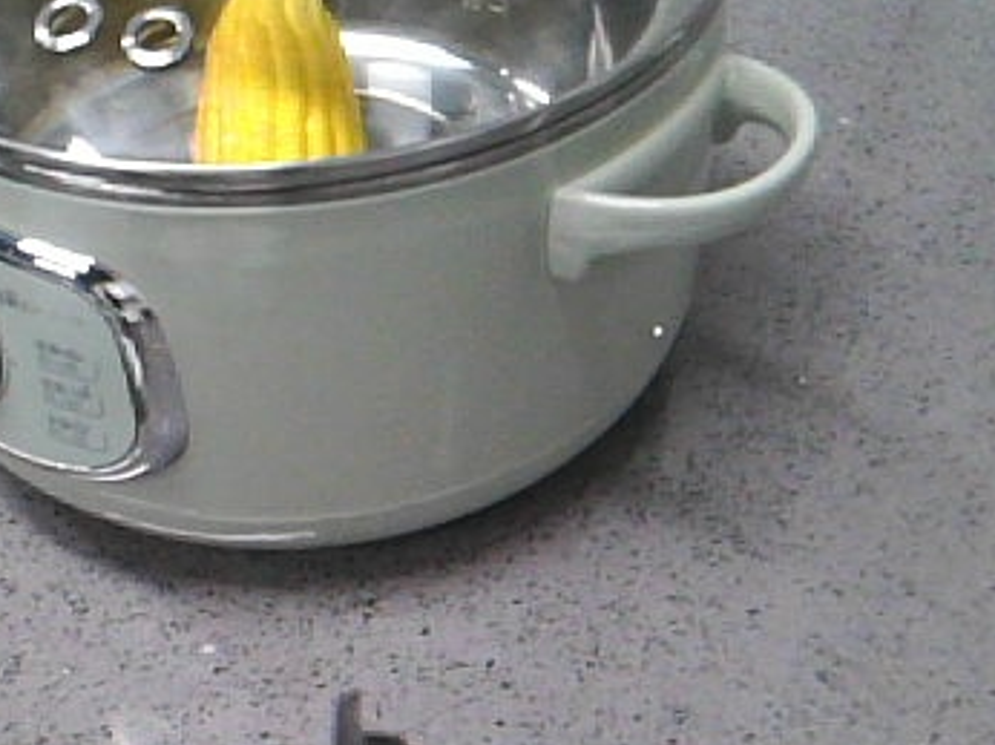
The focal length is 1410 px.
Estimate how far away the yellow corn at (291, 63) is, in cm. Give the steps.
Physical size ≈ 4.4 cm
Endpoints: (205, 63), (352, 63)
Apparent size = 352 - 205 = 147 px
Distance = focal length * physical size / apparent size = 1410 * 4.4 / 147 = 42.2 cm
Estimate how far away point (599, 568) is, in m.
0.40
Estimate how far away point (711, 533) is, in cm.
40.4
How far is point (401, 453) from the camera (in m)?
0.35
